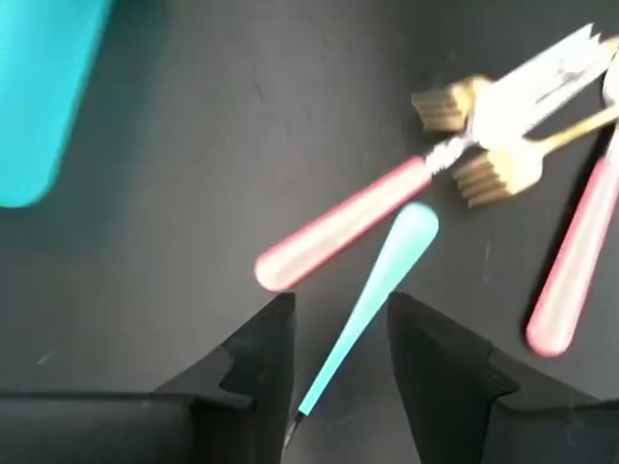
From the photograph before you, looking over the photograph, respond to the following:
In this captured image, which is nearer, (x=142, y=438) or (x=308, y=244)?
(x=142, y=438)

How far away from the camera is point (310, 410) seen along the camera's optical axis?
19.3cm

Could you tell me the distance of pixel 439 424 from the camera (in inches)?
2.96

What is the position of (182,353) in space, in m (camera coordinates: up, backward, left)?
(-0.059, -0.199, 0.061)

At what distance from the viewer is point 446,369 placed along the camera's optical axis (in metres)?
0.071

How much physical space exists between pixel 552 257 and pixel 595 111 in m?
0.082

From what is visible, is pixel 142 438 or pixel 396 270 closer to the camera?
pixel 142 438

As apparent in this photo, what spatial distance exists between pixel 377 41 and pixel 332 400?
0.189 metres

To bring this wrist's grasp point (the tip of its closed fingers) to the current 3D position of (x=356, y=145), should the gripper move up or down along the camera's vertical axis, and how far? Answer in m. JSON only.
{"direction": "up", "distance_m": 0.065}

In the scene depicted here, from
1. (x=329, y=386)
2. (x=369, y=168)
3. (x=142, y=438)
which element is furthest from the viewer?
(x=369, y=168)

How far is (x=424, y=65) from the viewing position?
8.94 inches

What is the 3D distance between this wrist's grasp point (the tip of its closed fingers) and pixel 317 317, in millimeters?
95

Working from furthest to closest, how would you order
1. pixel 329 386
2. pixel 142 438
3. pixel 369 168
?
pixel 369 168
pixel 329 386
pixel 142 438

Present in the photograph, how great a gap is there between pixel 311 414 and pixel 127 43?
0.223 meters

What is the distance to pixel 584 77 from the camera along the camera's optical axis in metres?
0.223

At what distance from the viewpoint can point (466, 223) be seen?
0.687ft

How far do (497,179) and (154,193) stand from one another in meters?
0.175

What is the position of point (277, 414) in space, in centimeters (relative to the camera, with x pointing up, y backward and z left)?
(-3.4, -7.7, 0.6)

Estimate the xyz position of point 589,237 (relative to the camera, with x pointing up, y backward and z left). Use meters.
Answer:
(-0.003, -0.200, -0.134)

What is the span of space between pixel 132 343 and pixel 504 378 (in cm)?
18.3

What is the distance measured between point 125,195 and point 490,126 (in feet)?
0.632

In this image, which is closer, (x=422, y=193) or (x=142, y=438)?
(x=142, y=438)

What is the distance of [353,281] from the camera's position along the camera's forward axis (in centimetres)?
20.5

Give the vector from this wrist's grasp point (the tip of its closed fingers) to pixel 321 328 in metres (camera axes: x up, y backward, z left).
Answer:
(-0.026, -0.091, 0.002)

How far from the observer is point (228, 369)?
0.210 feet

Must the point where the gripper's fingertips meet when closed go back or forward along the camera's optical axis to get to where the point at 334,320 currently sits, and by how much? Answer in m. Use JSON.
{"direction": "forward", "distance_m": 0.092}

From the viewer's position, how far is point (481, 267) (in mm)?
205
